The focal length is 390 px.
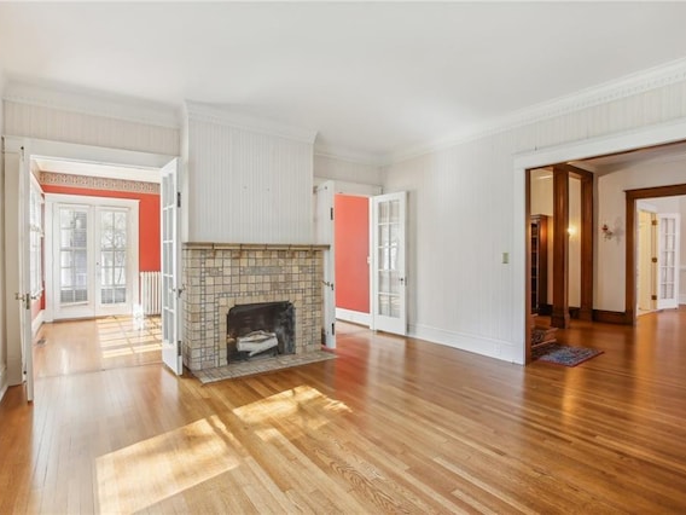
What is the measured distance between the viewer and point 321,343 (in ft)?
17.0

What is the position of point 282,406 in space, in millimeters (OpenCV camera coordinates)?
(-506, 1227, 3181)

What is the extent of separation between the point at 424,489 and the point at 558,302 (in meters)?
5.77

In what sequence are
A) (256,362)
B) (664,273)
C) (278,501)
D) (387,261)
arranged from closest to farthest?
(278,501) < (256,362) < (387,261) < (664,273)

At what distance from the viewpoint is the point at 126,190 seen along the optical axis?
7.71m

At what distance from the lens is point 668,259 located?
9153 millimetres

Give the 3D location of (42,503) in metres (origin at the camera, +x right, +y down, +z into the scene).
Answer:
(-1.51, 1.24, 1.89)

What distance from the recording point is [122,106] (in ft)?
13.4

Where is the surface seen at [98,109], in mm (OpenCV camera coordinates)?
(-2564, -1549, 3966)

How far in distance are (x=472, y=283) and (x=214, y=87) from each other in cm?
376

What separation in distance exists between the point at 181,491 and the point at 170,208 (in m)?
2.93

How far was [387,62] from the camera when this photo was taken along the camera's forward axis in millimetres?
3288

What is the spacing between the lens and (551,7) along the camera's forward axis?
262cm

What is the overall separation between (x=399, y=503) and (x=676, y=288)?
10.4 meters

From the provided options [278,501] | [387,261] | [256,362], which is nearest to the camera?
[278,501]

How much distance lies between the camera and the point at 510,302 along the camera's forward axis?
15.1 feet

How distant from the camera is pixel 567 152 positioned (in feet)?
13.5

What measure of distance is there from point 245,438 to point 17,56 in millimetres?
3544

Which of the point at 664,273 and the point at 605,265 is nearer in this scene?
the point at 605,265

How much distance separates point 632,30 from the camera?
293 centimetres

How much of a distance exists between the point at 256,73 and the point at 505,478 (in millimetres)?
3563
